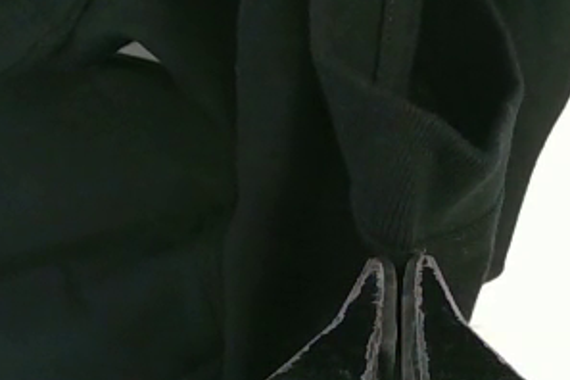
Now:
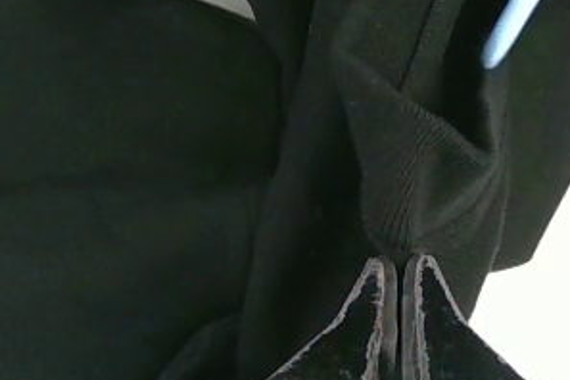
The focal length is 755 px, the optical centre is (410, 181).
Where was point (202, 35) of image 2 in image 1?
[149, 98]
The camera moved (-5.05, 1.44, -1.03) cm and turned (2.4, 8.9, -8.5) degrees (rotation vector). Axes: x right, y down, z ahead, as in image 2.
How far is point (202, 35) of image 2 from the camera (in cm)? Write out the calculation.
Same point in image 1: (149, 98)
Lens distortion: small
With the camera's turn undone = (149, 98) rotated by (-2.4, -8.9, 8.5) degrees = (25, 76)
Shift in x = 25 - 202 = -177 px
Pixels from centre = 25 - 410 = -385 px
Depth = (focal length * move right - pixels from centre * move ahead) / shift = (755 * (-5.05) - (-385) * (-1.03)) / (-177) = (-3812.75 - 396.55) / (-177) = -4209.3 / (-177) = 23.8 cm
